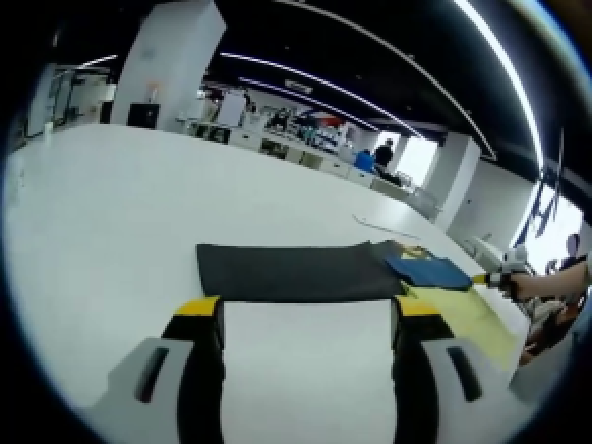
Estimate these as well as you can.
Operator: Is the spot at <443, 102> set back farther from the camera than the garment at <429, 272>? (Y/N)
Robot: Y
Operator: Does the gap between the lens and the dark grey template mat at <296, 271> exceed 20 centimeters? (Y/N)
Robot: Y
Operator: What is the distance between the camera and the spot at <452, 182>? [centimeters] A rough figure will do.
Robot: 335 centimeters
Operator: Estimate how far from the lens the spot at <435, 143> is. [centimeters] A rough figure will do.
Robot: 435 centimeters
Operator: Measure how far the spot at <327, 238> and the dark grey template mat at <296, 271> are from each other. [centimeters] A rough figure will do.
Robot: 14 centimeters
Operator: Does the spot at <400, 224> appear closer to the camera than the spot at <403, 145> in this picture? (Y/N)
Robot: Y
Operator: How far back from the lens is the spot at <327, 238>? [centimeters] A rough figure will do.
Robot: 38 centimeters
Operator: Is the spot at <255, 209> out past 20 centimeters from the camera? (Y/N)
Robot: Y
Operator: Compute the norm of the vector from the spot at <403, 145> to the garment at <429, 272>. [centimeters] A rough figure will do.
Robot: 628 centimeters
